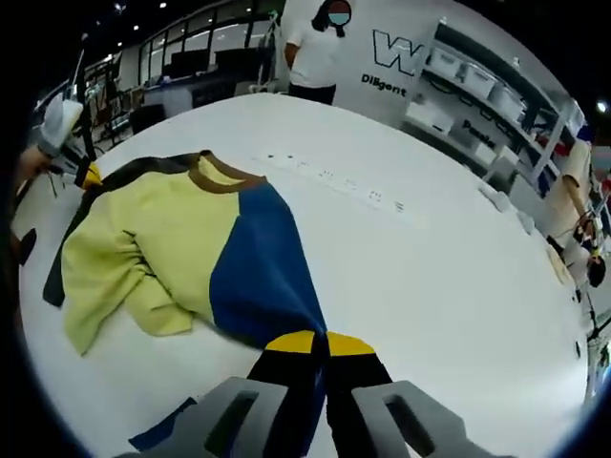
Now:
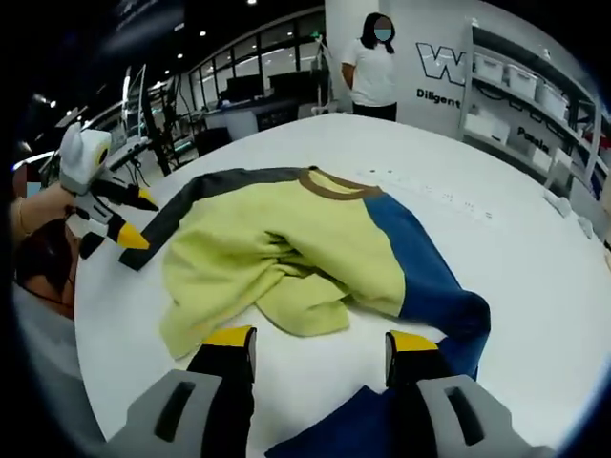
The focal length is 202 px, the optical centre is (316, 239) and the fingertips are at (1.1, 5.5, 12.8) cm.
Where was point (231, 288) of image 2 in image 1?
[100, 289]
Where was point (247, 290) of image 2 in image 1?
[115, 290]
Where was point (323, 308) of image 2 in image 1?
[166, 310]
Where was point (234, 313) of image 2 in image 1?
[108, 311]
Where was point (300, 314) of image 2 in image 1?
[148, 315]
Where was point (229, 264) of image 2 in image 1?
[102, 264]
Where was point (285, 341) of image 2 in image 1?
[143, 339]
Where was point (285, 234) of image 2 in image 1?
[139, 237]
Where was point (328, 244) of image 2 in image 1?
[170, 245]
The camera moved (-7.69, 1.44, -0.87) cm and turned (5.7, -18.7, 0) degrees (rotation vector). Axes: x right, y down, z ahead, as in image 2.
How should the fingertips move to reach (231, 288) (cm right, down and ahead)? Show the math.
Match in image 1: (100, 289)
Lens distortion: too large to triangulate
Estimated depth ≈ 14.9 cm
Right of the camera ≈ -6.8 cm
Down from the camera ≈ 4.0 cm
Offset = (right, down, depth) - fingertips = (-6.8, 4.0, 14.9) - (1.1, 5.5, 12.8) = (-7.9, -1.5, 2.1) cm
Would closing now pinch that exact spot? no
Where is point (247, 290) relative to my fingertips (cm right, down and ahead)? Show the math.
Match in image 1: (115, 290)
Lens distortion: too large to triangulate
Estimated depth ≈ 16.2 cm
Right of the camera ≈ -5.9 cm
Down from the camera ≈ 4.4 cm
Offset = (right, down, depth) - fingertips = (-5.9, 4.4, 16.2) - (1.1, 5.5, 12.8) = (-7.0, -1.1, 3.4) cm
Would closing now pinch that exact spot? no
